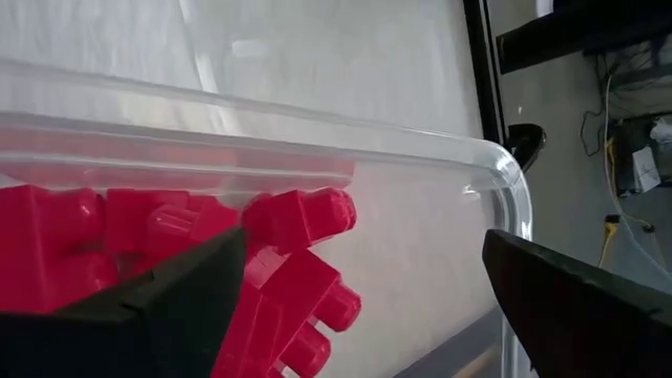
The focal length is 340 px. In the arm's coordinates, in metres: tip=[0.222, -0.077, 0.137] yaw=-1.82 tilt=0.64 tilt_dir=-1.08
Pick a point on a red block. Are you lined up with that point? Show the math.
Red block: pixel (295, 218)
Spot straight below the gripper: (270, 229)
Gap right in the image ≈ 0.011 m
Gap up in the image ≈ 0.006 m
Image right, in the arm's axes = (cos(yaw), sin(yaw)) = (cos(-1.82), sin(-1.82)) = (-0.247, -0.969)
Image up, in the arm's axes = (-sin(yaw), cos(yaw)) = (0.969, -0.247)
Move = gap right × image right + gap up × image up = 0.011 × (-0.247, -0.969) + 0.006 × (0.969, -0.247) = (0.003, -0.012) m
Target = tip + move = (0.222, -0.077) + (0.003, -0.012) = (0.225, -0.089) m
Length of the move = √(0.003² + (-0.012)²) = 0.012 m
Lined up (within 0.02 m)? 0.012 < 0.02, so yes
